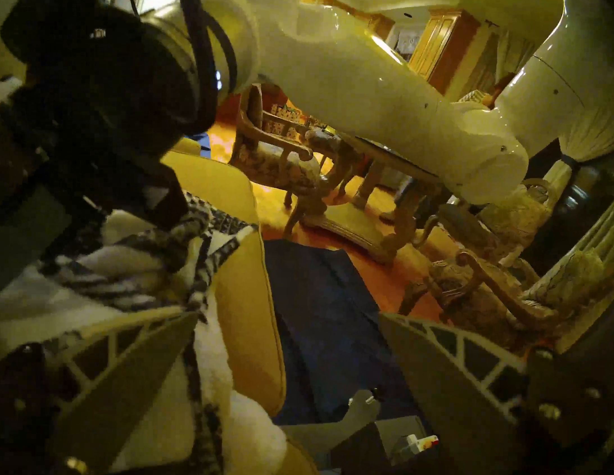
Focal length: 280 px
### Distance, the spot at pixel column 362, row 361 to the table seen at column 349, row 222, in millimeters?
1131 mm

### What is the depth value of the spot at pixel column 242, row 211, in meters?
0.541 m

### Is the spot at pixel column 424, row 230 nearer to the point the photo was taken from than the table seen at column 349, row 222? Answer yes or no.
no

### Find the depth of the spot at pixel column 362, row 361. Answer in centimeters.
114.8 cm

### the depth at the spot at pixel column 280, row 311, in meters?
1.202 m

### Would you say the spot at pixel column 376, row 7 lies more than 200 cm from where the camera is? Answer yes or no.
yes

